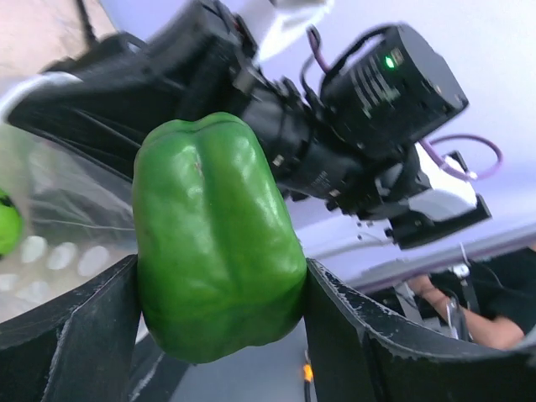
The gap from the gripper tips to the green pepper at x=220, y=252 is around 26 millimetres.
